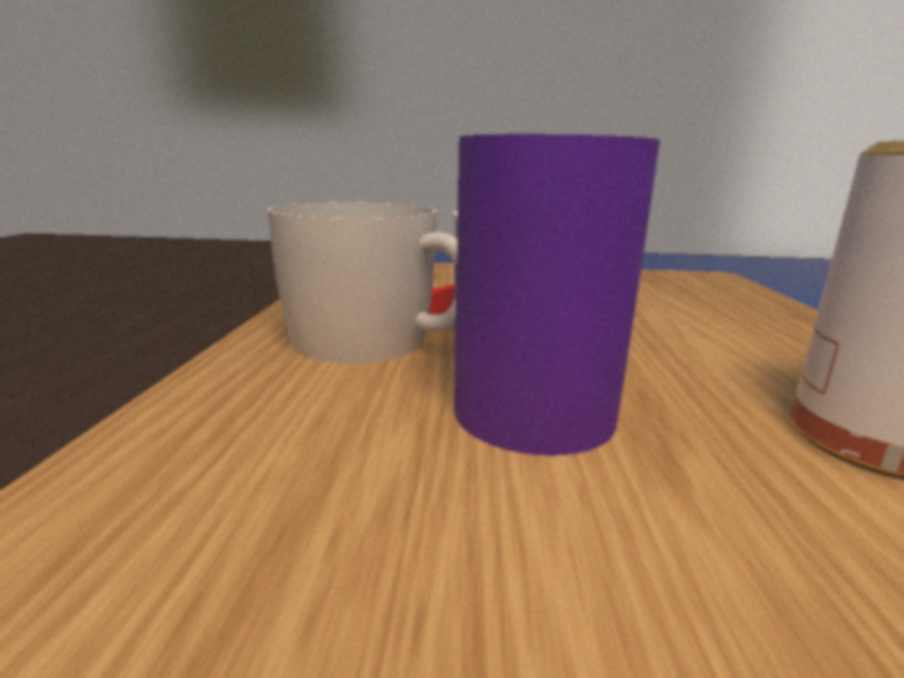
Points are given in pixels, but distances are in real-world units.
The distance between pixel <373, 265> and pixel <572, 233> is 0.13 m.
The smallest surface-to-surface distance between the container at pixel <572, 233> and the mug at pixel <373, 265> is 0.03 m.
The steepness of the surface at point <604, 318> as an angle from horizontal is 89 degrees.
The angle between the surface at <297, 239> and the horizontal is 89 degrees.
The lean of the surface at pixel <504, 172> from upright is 0 degrees.
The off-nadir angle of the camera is 71 degrees.
